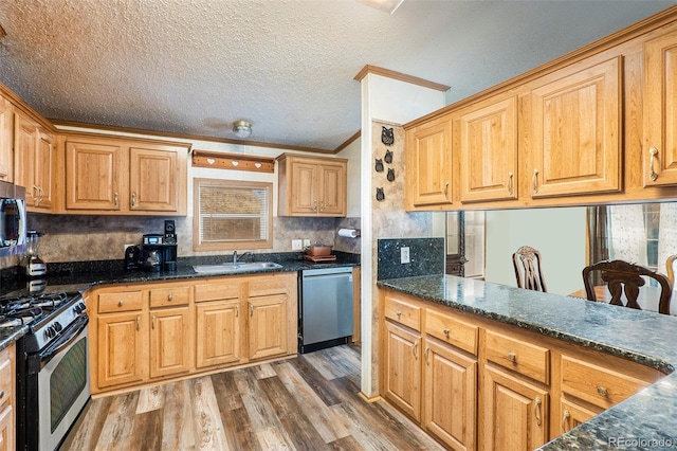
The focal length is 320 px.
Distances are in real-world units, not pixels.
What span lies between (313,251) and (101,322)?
205 centimetres

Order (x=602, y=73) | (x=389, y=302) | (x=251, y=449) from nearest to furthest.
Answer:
(x=602, y=73) < (x=251, y=449) < (x=389, y=302)

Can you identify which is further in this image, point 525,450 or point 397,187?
point 397,187

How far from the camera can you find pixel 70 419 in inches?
80.0

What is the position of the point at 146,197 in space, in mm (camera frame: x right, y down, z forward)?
(-1778, -260, 2992)

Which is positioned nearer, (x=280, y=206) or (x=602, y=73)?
(x=602, y=73)

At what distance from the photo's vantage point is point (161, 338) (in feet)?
8.89

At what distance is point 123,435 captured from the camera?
2072 mm

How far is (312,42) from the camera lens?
2.01 m

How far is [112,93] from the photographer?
2527mm

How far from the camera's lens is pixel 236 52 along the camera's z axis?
6.78 feet

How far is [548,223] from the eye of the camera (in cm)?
433

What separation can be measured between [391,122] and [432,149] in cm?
41

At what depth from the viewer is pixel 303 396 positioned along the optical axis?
2.54 m

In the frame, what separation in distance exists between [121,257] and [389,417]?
113 inches

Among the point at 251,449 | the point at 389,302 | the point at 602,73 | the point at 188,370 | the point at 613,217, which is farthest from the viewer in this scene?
the point at 613,217

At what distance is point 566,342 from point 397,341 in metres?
1.15

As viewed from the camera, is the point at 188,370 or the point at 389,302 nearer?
the point at 389,302

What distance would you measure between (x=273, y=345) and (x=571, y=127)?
2918 mm

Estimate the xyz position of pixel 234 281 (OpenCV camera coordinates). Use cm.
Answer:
(-97, 51, 300)

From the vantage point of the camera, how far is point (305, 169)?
12.2ft

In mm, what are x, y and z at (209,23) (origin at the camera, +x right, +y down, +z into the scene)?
(-711, -1115, 1788)

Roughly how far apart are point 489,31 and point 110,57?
2.36m
